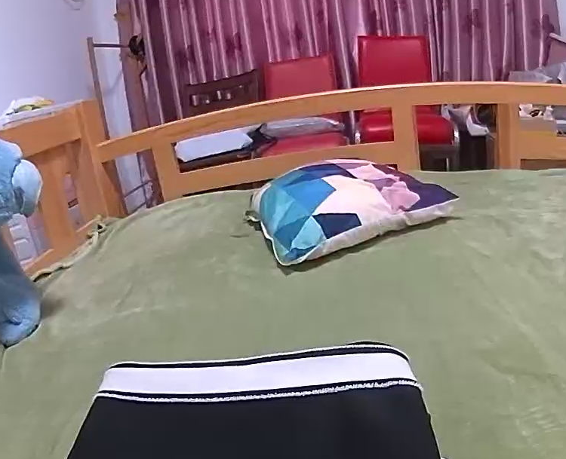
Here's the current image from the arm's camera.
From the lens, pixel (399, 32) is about 2.3 meters away.
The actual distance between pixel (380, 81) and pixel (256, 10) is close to 0.8 meters.
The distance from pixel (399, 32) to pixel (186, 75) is 1.2 meters.
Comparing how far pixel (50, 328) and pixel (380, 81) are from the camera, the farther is pixel (380, 81).
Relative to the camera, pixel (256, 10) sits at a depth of 2.4 meters.
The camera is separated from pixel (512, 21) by 2.2 meters.
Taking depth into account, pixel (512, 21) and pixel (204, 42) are 1.7 meters apart.
